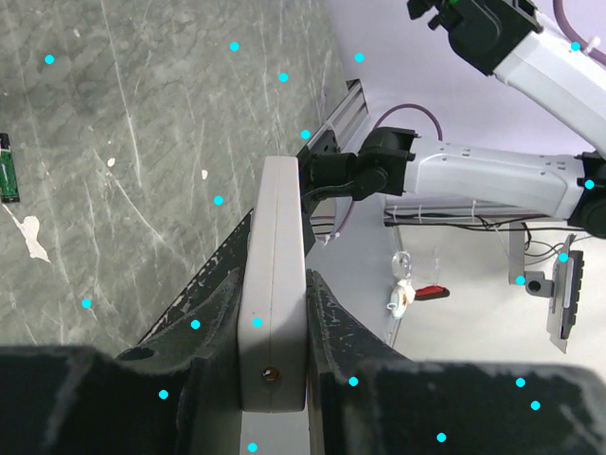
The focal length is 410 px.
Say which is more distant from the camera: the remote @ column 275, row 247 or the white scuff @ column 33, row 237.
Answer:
The white scuff
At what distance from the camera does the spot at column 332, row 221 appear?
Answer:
Roughly 26.4 inches
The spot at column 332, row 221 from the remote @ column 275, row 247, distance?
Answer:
Roughly 21.0 inches
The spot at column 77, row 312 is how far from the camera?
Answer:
Roughly 11.5 inches
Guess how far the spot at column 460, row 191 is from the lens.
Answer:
Roughly 20.0 inches
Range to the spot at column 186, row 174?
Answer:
Roughly 15.4 inches
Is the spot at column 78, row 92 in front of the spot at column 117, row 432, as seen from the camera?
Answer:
Nope
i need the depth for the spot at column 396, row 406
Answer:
Roughly 1.2 inches
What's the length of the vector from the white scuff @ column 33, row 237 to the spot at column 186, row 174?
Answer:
Roughly 6.0 inches
